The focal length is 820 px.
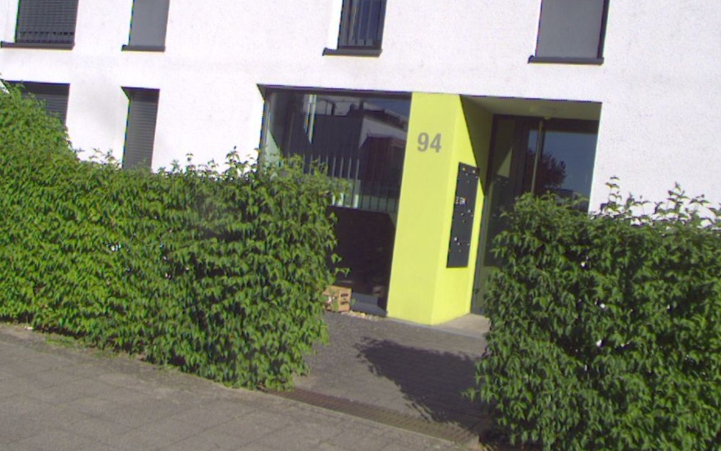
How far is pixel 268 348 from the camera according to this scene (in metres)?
5.67

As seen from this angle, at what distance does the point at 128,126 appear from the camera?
11.2 metres

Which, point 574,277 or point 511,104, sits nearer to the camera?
point 574,277

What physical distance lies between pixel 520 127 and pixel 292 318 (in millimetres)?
5121

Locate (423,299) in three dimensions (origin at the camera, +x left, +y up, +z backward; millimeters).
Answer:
(-671, -777, -9050)

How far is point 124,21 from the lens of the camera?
11.0 m

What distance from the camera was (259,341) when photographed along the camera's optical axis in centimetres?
559

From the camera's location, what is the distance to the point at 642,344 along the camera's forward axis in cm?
462

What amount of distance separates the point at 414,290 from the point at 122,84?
16.2 feet

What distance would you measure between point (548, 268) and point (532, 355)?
0.51 metres

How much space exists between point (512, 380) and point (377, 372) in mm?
1861

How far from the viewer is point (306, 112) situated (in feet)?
37.6

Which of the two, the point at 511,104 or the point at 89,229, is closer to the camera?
the point at 89,229

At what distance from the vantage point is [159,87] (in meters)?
10.7

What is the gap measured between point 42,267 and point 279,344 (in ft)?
7.40

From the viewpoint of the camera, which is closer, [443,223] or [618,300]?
[618,300]

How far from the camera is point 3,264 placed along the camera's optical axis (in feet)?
22.3

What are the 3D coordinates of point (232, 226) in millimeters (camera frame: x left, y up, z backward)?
(888, -5, -5632)

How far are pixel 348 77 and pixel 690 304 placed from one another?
5664 millimetres

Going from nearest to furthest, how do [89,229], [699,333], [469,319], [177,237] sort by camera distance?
[699,333], [177,237], [89,229], [469,319]

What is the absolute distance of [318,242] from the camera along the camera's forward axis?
600 centimetres

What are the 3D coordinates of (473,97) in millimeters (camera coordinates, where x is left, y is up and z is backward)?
(-1194, 1313, -8877)

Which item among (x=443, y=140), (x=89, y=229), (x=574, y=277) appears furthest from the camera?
(x=443, y=140)
